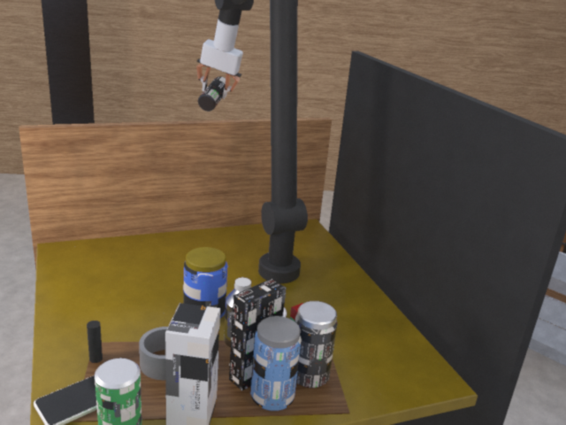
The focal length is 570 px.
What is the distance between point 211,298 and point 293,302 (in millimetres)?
209

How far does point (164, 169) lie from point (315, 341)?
0.677 meters

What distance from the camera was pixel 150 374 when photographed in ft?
3.326

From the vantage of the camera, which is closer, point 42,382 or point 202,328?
point 202,328

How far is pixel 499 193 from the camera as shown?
103.9cm

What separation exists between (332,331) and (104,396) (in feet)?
1.254

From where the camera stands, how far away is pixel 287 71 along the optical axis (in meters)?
1.209

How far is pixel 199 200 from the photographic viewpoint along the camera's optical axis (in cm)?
152.3

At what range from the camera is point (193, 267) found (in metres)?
1.128

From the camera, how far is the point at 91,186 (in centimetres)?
140.4

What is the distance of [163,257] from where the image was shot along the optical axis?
140.8cm

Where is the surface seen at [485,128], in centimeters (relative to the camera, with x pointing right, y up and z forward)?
(37.1, 15.3, 106.1)

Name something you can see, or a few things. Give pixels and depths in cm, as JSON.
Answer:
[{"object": "jar", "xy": [205, 278], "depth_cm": 112.8}, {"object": "cylinder", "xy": [95, 341], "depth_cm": 101.9}, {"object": "can", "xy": [212, 94], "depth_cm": 160.7}]

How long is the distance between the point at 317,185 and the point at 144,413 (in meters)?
0.866

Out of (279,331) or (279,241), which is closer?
(279,331)

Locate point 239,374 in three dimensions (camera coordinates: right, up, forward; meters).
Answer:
(-0.077, -0.284, 1.001)

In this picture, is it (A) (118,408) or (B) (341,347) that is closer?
(A) (118,408)

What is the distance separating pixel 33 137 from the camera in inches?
51.48
